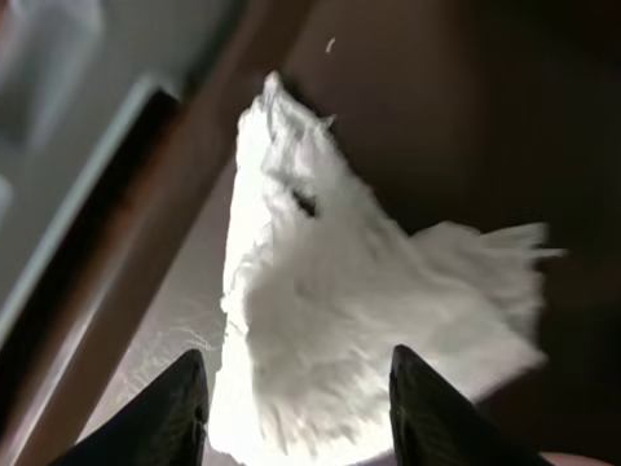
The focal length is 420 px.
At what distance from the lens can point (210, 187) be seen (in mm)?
142

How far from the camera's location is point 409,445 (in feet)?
0.282

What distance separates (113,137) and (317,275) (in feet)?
0.234

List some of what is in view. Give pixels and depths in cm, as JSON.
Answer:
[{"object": "crumpled white wrapper", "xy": [359, 311], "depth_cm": 13.1}]

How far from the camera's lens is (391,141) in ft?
0.469

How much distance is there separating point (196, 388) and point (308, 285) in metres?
0.055

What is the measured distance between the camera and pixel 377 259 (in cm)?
13.6

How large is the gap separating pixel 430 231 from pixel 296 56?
74 millimetres

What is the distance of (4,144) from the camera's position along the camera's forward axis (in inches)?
3.32

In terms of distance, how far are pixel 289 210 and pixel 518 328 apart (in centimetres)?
8.2

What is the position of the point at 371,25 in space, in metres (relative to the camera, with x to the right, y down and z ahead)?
(0.021, -0.070, 0.143)

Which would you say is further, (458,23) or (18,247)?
(458,23)

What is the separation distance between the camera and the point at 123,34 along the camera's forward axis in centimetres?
9.3

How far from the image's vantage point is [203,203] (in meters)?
0.142

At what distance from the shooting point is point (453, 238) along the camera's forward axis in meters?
0.140

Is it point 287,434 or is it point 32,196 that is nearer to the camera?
point 32,196

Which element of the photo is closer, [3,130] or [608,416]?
[3,130]

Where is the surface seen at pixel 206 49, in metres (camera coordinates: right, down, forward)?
(-0.033, -0.057, 0.129)
